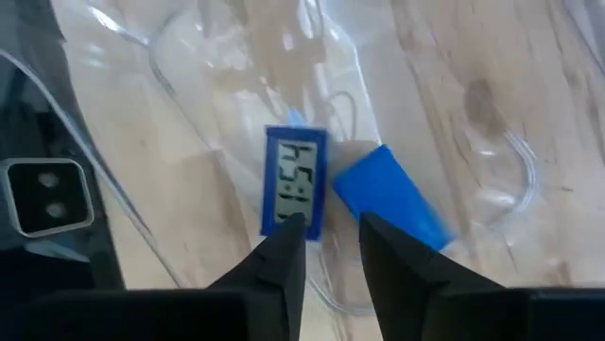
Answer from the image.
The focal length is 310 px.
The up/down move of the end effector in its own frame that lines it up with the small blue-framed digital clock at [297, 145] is one centimetre up.
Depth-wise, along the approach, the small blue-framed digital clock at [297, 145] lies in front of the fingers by seven centimetres.
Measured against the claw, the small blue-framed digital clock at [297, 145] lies left.
